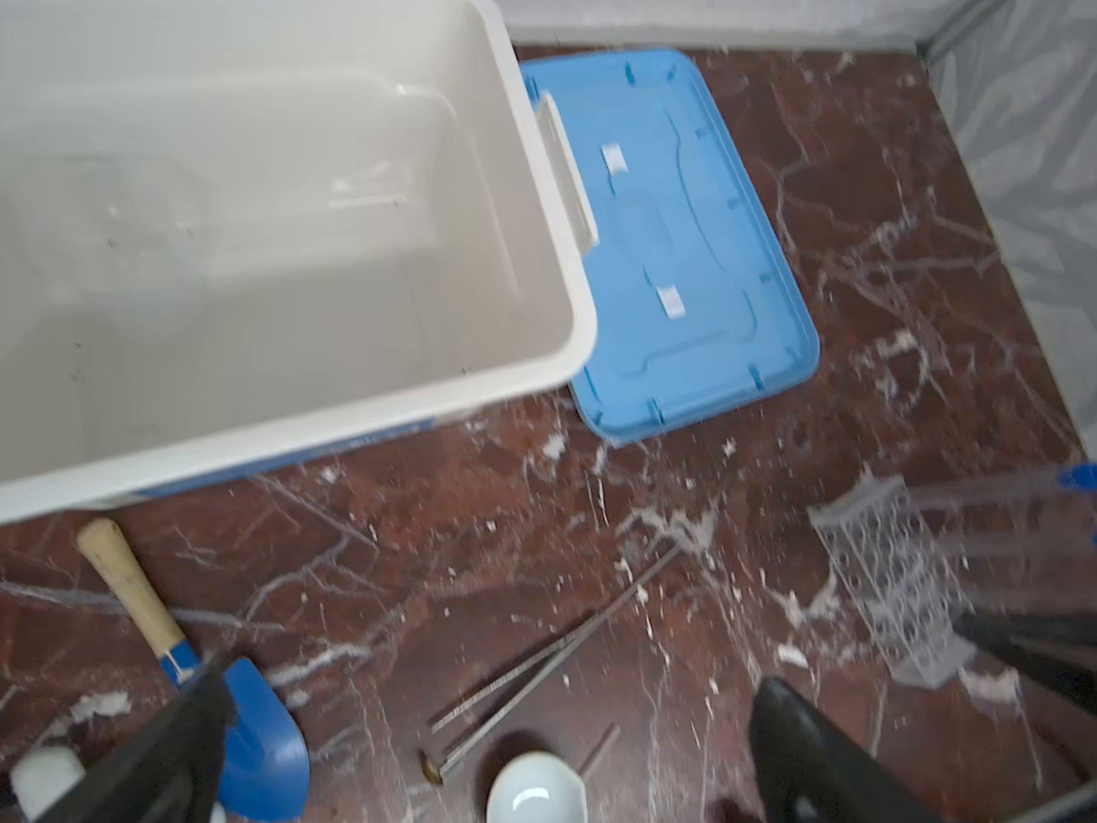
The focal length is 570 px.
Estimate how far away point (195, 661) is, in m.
0.350
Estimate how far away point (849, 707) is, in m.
0.448
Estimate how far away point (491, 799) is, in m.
0.361
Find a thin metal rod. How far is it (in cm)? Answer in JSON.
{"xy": [442, 771], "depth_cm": 37.4}
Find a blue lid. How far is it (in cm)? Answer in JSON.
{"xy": [705, 329], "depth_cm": 50.4}
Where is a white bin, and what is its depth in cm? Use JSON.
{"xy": [156, 230], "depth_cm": 41.3}
